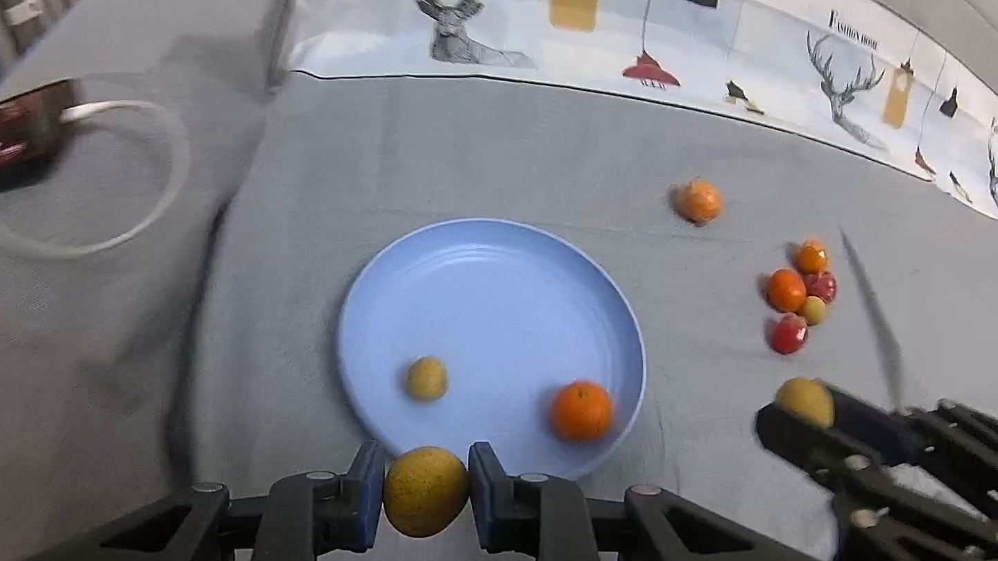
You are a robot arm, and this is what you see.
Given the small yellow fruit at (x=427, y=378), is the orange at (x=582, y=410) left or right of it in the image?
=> right
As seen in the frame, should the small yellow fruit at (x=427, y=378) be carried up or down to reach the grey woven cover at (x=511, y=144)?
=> up
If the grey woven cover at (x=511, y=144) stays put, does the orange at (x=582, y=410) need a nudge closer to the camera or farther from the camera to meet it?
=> farther
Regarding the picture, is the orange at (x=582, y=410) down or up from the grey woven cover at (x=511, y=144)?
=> down
